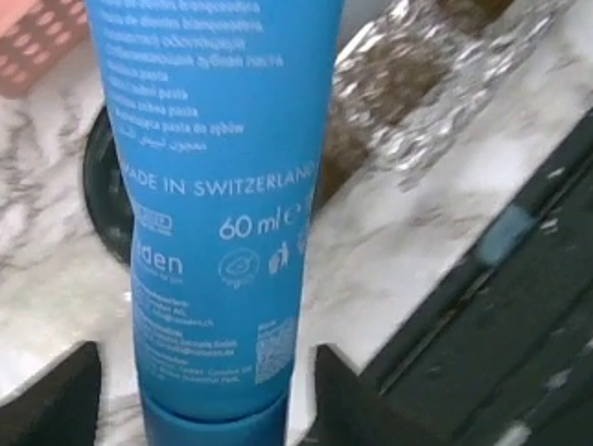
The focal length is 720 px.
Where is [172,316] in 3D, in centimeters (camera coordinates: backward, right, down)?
(-11.3, -2.0, 1.5)

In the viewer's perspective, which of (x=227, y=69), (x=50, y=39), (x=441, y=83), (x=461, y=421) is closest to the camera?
(x=227, y=69)

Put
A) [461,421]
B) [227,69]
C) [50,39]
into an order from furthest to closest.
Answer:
[461,421], [50,39], [227,69]

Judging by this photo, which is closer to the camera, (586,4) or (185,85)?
(185,85)

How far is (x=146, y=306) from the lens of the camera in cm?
11.6

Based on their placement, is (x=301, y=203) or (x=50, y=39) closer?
(x=301, y=203)

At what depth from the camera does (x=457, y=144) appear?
0.390 m

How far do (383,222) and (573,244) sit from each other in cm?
10.0

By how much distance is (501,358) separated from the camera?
38.3 centimetres

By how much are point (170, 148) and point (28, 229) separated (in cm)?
30.8

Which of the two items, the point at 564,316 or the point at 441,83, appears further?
the point at 564,316

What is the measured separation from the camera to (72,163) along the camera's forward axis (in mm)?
382

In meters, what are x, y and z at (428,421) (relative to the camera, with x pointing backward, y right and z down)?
(-0.380, 0.069, 0.104)

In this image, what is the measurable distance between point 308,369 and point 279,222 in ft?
0.926

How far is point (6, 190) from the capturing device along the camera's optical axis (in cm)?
38.0

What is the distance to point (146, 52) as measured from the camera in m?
0.091

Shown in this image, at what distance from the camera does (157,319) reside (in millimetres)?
115

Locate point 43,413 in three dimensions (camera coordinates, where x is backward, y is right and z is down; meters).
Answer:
(-0.099, -0.036, 0.027)

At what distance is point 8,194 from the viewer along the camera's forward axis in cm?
38.0

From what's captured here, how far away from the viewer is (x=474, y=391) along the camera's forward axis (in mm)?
381

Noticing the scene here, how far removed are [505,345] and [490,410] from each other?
0.035m

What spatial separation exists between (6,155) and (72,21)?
83 millimetres
